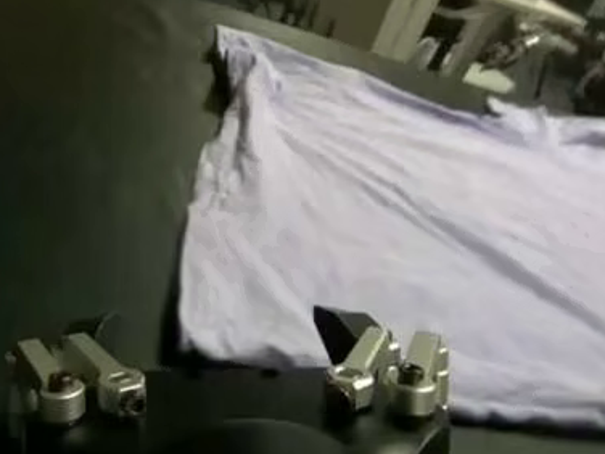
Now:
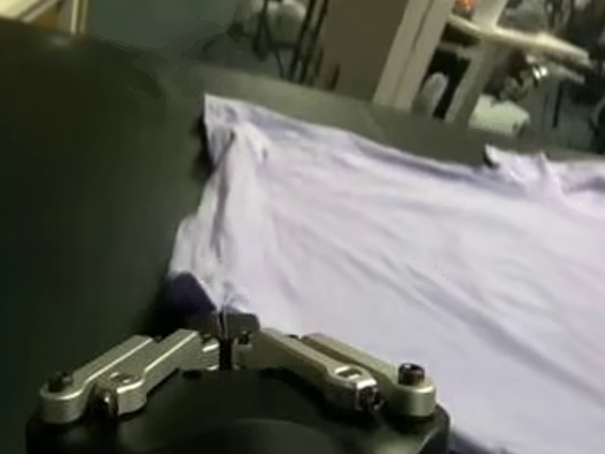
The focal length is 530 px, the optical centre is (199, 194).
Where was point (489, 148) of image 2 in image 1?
[491, 100]
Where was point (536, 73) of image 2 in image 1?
[527, 41]
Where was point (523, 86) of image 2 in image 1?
[514, 53]
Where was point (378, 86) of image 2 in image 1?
[376, 39]
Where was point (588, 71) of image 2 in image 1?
[581, 41]
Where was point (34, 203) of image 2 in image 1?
[29, 126]
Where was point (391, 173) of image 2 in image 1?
[398, 120]
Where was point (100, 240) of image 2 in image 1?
[101, 167]
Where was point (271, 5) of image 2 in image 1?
out of view
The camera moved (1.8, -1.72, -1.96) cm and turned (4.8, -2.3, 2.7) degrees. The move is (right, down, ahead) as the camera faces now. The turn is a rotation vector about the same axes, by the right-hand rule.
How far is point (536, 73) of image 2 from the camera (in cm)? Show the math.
Same point in image 1: (527, 41)
Lens distortion: small
With the camera's turn undone = (527, 41) rotated by (-4.8, 2.3, -2.7) degrees = (543, 69)
Shift in x = 543 - 536 = 7 px, too small to triangulate
Depth ≈ 210.2 cm
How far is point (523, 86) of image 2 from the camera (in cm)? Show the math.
Same point in image 1: (514, 53)
Lens distortion: small
With the camera's turn undone = (514, 53) rotated by (-4.8, 2.3, -2.7) degrees = (531, 82)
Shift in x = 531 - 523 = 8 px, too small to triangulate
Depth ≈ 210.7 cm
